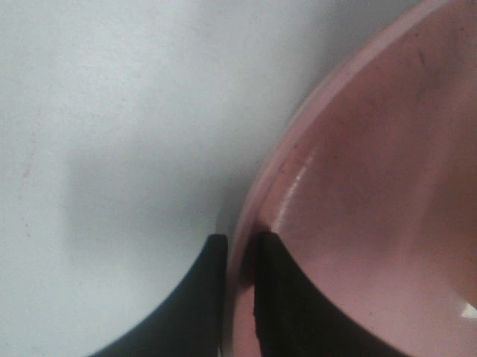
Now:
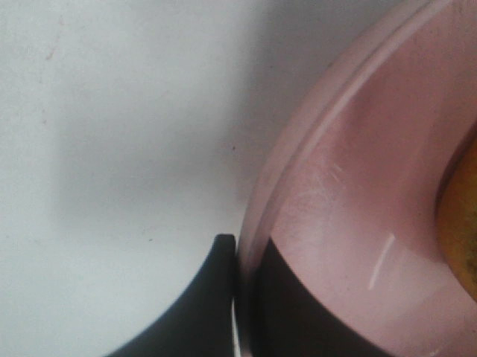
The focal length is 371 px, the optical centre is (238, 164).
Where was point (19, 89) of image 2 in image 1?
[1, 206]
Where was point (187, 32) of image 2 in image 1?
[163, 135]
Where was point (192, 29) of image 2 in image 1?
[168, 132]
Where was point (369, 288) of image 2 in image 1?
out of view
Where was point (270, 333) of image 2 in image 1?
on the gripper
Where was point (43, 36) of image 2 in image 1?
[18, 154]
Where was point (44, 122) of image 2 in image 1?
[29, 234]
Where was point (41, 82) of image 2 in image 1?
[21, 197]
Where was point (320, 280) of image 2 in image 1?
out of view
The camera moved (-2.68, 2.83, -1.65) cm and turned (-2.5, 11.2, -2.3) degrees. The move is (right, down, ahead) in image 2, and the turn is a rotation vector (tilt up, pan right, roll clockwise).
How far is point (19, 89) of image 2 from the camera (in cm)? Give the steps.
In image 1: (1, 206)
Lens distortion: small
Corrected for the turn = (1, 206) rotated by (2.5, -11.2, 2.3) degrees = (-118, 183)
Disparity in x = -118 - 19 = -137 px
Pixels from centre = -118 - 238 = -356 px
Depth = (focal length · move right - pixels from centre · move ahead) / disparity = (371 · (-2.68) - (-356) · (-1.65)) / (-137) = (-994.28 - 587.4) / (-137) = -1581.68 / (-137) = 11.5 cm
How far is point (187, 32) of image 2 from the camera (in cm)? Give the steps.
In image 1: (163, 135)
Lens distortion: small
Corrected for the turn = (163, 135) rotated by (2.5, -11.2, 2.3) degrees = (84, 112)
Disparity in x = 84 - 187 = -103 px
Pixels from centre = 84 - 238 = -154 px
Depth = (focal length · move right - pixels from centre · move ahead) / disparity = (371 · (-2.68) - (-154) · (-1.65)) / (-103) = (-994.28 - 254.1) / (-103) = -1248.38 / (-103) = 12.1 cm
